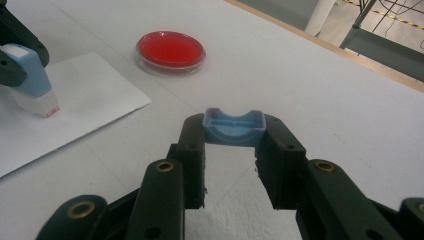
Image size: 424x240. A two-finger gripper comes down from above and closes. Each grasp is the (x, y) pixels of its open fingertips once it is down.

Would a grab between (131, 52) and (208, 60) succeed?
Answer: Yes

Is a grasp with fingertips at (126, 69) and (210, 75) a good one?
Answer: No

